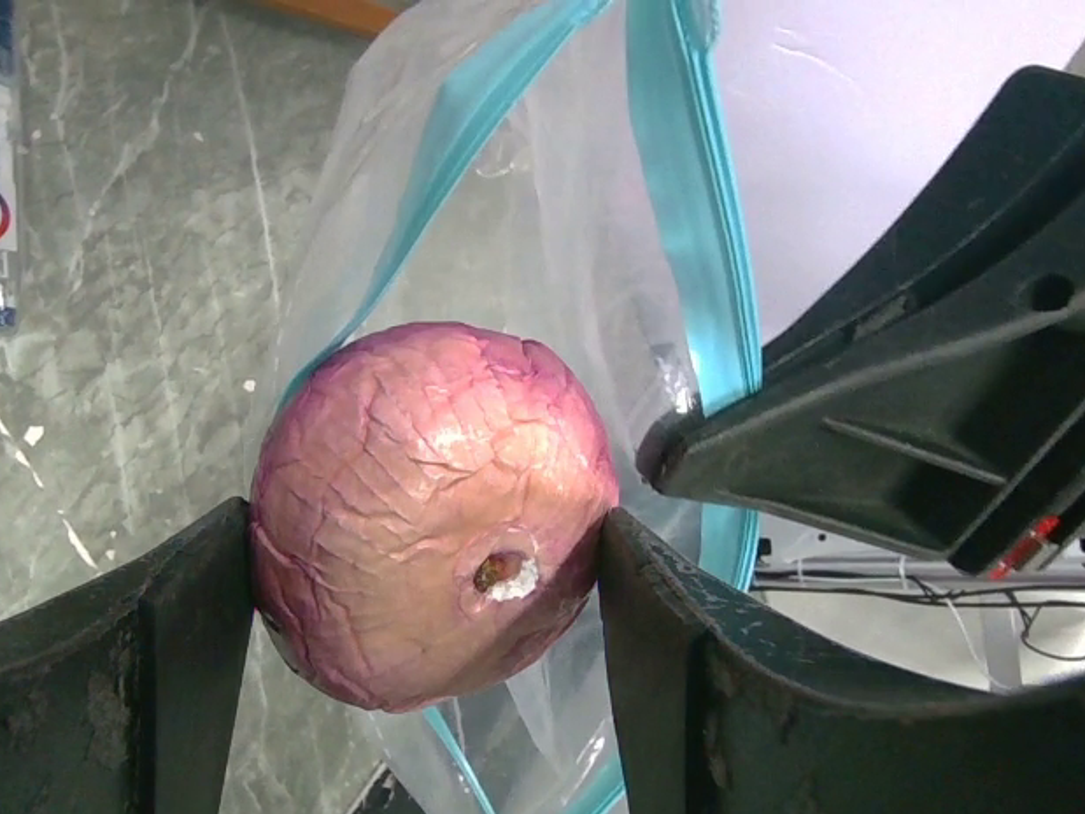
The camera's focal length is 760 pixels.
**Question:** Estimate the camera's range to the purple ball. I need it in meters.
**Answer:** 0.121

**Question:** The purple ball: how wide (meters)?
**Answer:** 0.062

